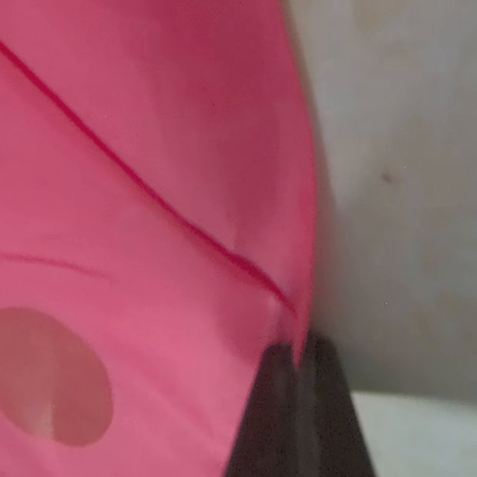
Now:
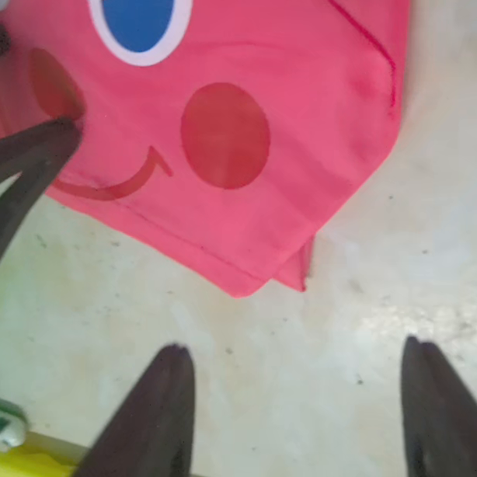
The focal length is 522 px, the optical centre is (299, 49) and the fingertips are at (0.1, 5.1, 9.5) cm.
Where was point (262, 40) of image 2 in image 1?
[78, 262]
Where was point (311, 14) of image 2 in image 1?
[151, 236]
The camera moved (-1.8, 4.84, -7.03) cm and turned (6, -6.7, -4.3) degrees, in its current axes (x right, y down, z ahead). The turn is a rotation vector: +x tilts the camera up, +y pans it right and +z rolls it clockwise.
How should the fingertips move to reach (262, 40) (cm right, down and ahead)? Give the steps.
In image 1: (78, 262)
Lens distortion: small
With the camera's turn undone = (78, 262) rotated by (-6, 6.7, 4.3) degrees = (121, 302)
Shift in y = 302 - 40 = 262 px
Pixels from centre = 302 - 49 = 253 px
Depth = (focal length * move down - pixels from centre * move ahead) / shift = (522 * 4.84 - 253 * (-7.03)) / 262 = (2526.48 - (-1778.59)) / 262 = 4305.07 / 262 = 16.4 cm
Right of the camera = (x - centre x) * depth / focal length = (262 - 299) * 16.4 / 522 = -1.2 cm
Down from the camera = (y - centre y) * depth / focal length = (40 - 49) * 16.4 / 522 = -0.3 cm
Offset = (right, down, depth) - fingertips = (-1.2, -0.3, 16.4) - (0.1, 5.1, 9.5) = (-1.3, -5.4, 6.9) cm
Would the fingertips close on that exact spot? no
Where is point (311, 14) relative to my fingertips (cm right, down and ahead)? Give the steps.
In image 1: (151, 236)
Lens distortion: small
With the camera's turn undone = (151, 236) rotated by (-6, 6.7, 4.3) degrees = (195, 284)
Shift in y = 284 - 14 = 270 px
Pixels from centre = 284 - 49 = 235 px
Depth = (focal length * move down - pixels from centre * move ahead) / shift = (522 * 4.84 - 235 * (-7.03)) / 270 = (2526.48 - (-1652.05)) / 270 = 4178.53 / 270 = 15.5 cm
Right of the camera = (x - centre x) * depth / focal length = (311 - 299) * 15.5 / 522 = 0.4 cm
Down from the camera = (y - centre y) * depth / focal length = (14 - 49) * 15.5 / 522 = -1.0 cm
Offset = (right, down, depth) - fingertips = (0.4, -1.0, 15.5) - (0.1, 5.1, 9.5) = (0.3, -6.1, 6.0) cm
Would the fingertips close on that exact spot? no
